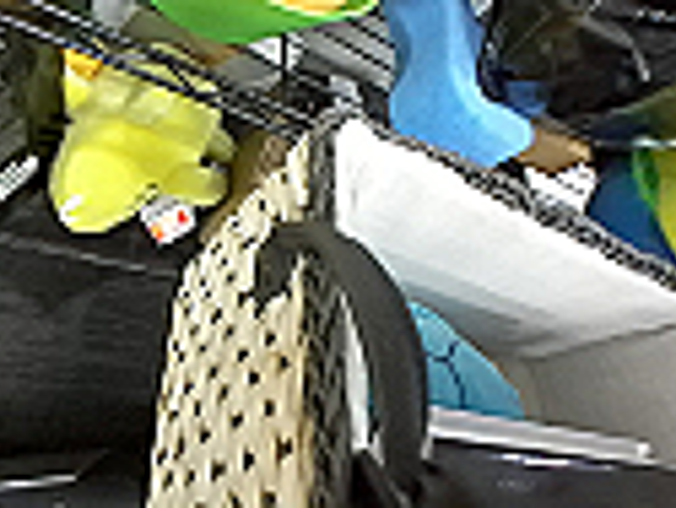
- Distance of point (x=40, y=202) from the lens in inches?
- 22.2 inches
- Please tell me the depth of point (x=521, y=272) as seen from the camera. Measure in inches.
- 14.1 inches
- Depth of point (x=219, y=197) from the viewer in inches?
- 24.9 inches
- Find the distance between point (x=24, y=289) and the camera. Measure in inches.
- 27.6 inches
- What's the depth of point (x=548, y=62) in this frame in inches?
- 14.5 inches
